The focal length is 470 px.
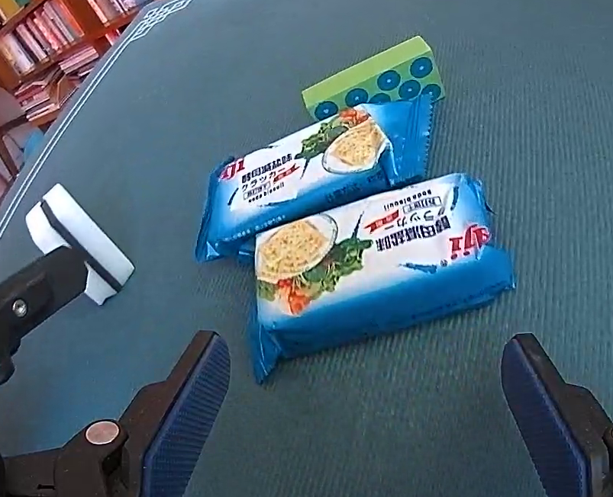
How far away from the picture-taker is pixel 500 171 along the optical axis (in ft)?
0.550

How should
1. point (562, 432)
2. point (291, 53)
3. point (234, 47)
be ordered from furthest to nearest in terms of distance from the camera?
point (234, 47) → point (291, 53) → point (562, 432)

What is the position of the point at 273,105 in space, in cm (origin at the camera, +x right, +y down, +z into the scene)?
(-2.0, -8.2, 26.4)

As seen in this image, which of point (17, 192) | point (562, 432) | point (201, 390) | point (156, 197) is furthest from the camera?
point (17, 192)

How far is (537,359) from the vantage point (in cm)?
9.3

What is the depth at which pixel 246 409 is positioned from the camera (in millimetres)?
161

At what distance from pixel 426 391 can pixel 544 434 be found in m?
0.058

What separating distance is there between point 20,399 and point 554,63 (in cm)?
33.1

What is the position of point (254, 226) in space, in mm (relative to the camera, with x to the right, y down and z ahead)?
(-20, -8, 182)

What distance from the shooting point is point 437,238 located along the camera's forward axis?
0.455 feet

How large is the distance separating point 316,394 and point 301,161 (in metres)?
0.091

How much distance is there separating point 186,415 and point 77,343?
166 millimetres

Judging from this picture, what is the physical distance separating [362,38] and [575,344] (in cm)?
21.9

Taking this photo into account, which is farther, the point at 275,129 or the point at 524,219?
the point at 275,129

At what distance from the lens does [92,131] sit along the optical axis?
37.7 cm

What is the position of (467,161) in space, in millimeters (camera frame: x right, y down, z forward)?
(64, -34, 177)

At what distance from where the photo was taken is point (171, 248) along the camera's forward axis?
23.1 centimetres

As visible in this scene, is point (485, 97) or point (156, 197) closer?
point (485, 97)

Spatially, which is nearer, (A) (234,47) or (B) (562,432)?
(B) (562,432)

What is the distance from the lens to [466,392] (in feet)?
0.427

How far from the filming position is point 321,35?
0.948ft

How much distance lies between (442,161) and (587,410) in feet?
0.419

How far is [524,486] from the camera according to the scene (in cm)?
10.7
